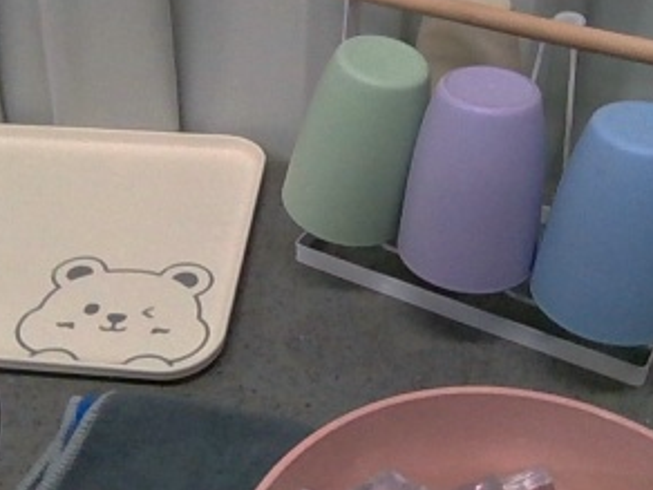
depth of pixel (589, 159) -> ~430mm
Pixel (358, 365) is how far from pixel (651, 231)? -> ~181mm
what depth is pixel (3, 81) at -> ~714mm
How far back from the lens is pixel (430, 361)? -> ~528mm
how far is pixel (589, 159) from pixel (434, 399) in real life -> ~147mm
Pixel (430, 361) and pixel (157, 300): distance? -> ~173mm
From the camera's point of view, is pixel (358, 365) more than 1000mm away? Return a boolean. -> false
